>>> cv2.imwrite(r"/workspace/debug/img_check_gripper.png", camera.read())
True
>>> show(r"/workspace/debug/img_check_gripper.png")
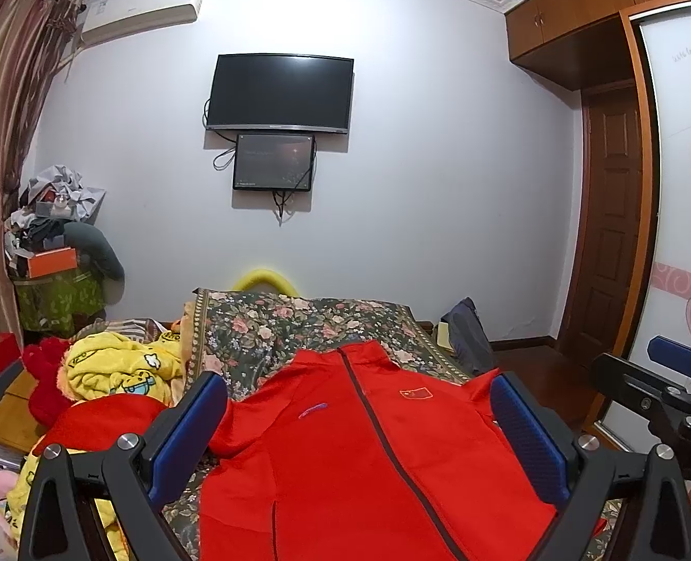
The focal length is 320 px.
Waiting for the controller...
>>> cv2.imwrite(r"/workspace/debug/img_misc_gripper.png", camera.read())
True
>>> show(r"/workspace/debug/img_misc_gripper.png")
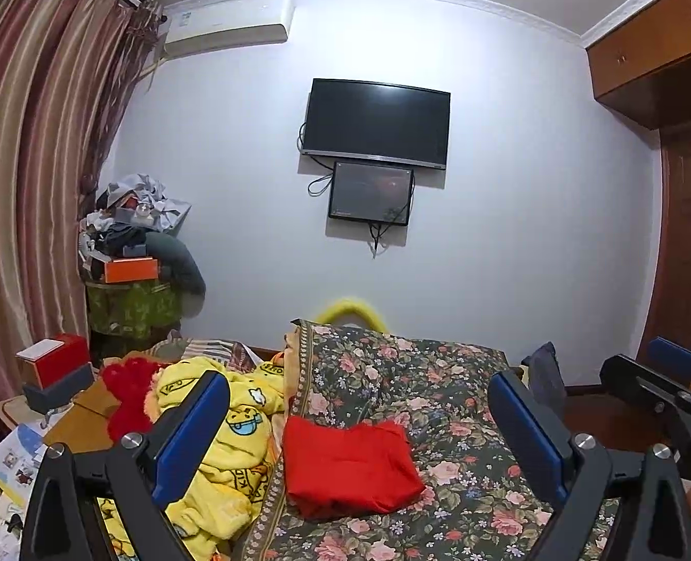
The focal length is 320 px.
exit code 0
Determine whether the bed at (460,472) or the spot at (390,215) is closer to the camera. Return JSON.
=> {"answer": "bed at (460,472)"}
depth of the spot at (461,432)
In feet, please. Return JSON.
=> {"answer_ft": 1.8}
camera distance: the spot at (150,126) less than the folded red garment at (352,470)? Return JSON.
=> {"answer": false}
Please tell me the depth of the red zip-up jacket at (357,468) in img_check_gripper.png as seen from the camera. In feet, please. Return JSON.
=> {"answer_ft": 1.3}
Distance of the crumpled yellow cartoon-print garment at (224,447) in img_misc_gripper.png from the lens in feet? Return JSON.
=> {"answer_ft": 1.5}
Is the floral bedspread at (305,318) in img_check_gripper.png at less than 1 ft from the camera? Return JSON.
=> {"answer": false}
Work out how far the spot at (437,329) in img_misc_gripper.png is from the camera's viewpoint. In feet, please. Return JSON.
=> {"answer_ft": 5.5}
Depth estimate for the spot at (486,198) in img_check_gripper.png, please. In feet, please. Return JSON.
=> {"answer_ft": 5.7}
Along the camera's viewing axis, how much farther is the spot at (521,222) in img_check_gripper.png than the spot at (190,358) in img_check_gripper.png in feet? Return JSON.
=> {"answer_ft": 3.8}
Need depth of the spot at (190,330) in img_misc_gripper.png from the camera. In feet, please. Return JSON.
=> {"answer_ft": 5.8}
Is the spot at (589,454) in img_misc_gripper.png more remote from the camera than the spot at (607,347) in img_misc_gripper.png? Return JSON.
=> {"answer": false}
